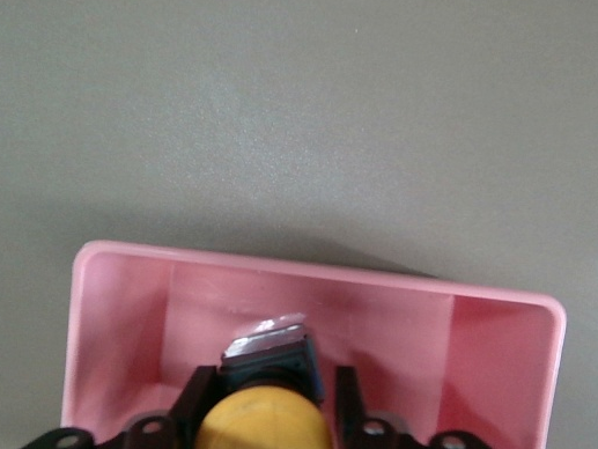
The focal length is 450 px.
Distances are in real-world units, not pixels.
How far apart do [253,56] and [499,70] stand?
0.356 feet

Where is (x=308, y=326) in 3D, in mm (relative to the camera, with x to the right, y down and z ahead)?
(4, 45, 198)

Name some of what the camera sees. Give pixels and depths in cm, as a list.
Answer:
- pink tray (493, 354): 16.2 cm
- orange-yellow button (264, 441): 11.8 cm

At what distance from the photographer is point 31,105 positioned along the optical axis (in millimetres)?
197

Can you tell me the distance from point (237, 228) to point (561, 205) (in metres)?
0.15

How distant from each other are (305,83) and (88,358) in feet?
0.45

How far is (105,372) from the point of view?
0.15m

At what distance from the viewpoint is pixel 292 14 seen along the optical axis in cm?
19.6

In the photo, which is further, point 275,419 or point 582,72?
point 582,72

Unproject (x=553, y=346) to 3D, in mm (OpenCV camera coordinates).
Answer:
(76, 36, 131)

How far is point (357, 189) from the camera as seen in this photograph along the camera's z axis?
0.651 ft

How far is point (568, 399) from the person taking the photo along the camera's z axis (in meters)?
0.20

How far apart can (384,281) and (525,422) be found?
0.07 m

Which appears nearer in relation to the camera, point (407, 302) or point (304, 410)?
point (304, 410)

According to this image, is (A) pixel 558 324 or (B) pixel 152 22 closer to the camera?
(A) pixel 558 324

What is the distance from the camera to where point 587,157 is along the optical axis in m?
0.20

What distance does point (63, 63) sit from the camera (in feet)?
0.64

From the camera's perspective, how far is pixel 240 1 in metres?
0.20
